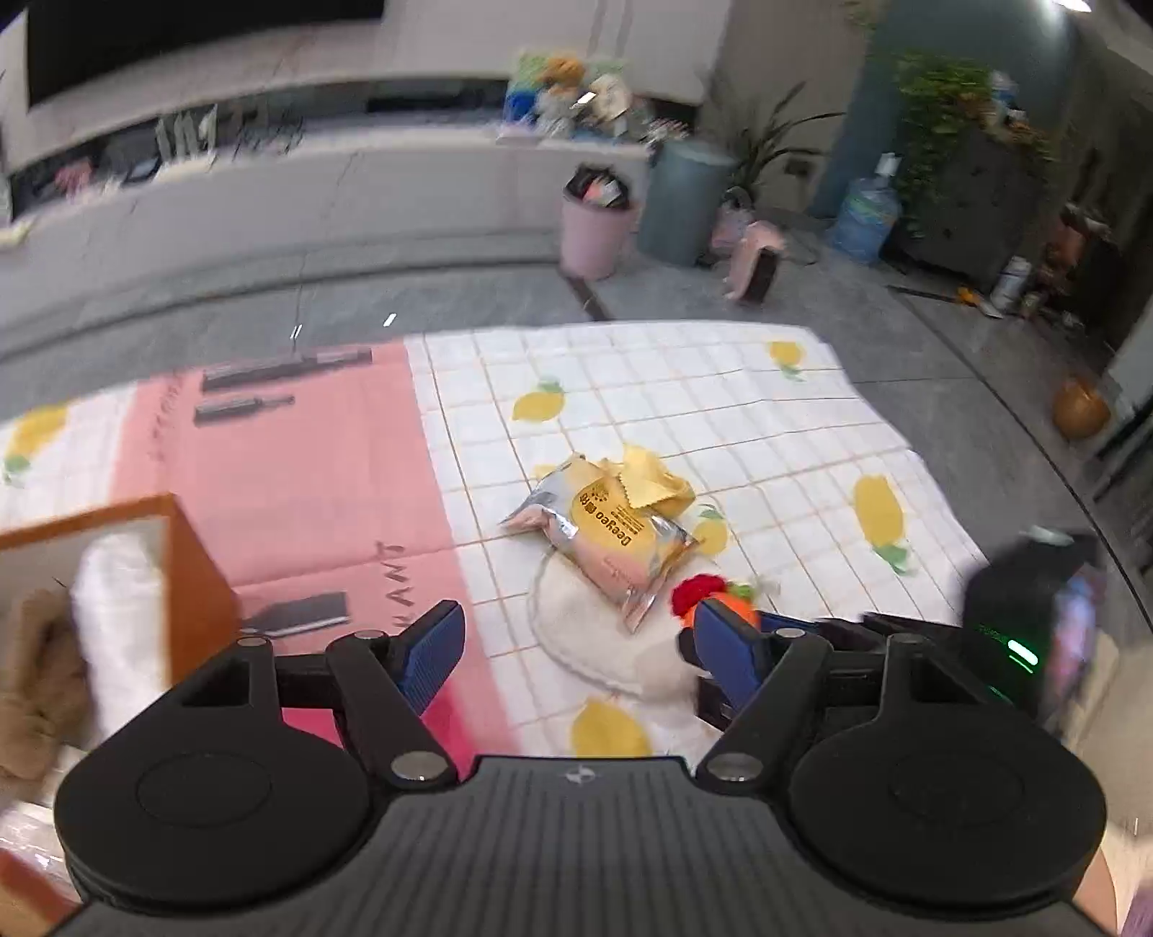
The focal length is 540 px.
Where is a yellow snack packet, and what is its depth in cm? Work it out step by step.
Location: (626, 548)
Opposite edges: (539, 483), (661, 584)
Span in pixels = √((661 − 539)² + (584 − 483)²) = 158 px
Physical span ≈ 10.9 cm
Depth = focal length × physical span / span in pixels = 540 × 10.9 / 158 = 37.3 cm
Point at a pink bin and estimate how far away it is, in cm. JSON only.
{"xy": [594, 232], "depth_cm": 130.7}
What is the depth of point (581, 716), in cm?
31.0
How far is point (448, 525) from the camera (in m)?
0.377
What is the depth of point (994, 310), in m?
2.459
